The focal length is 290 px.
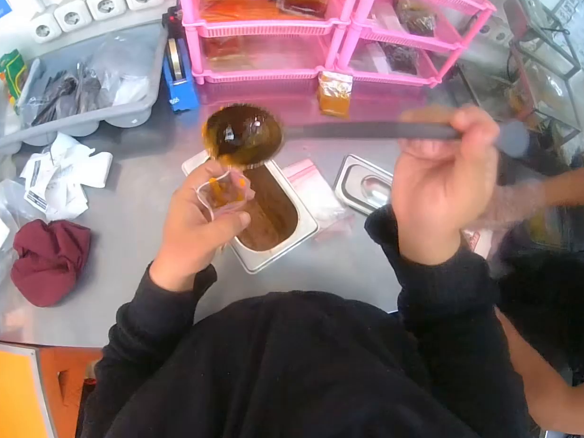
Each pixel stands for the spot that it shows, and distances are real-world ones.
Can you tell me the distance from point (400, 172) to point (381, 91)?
69.4 cm

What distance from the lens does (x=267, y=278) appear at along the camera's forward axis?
58.5 cm

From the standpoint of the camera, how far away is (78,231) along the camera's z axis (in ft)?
1.390

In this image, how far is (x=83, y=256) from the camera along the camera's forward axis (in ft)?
1.401

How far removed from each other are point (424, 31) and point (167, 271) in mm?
752

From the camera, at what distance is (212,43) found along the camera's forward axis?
60.9cm

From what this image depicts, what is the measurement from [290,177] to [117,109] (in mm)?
364

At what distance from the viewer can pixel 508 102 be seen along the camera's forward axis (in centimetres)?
77.2

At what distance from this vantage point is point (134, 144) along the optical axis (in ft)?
1.856

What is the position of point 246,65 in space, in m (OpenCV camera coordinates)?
(-0.102, -0.372, 0.625)

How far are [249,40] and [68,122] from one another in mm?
471

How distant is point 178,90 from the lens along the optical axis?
0.507 m

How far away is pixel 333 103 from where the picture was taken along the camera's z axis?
60.8 centimetres

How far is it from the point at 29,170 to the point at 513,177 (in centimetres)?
104.2

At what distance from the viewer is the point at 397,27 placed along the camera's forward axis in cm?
52.0

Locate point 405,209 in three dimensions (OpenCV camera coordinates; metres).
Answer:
(0.084, -0.007, 0.203)

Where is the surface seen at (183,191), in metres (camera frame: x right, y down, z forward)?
(-0.091, -0.024, 0.233)
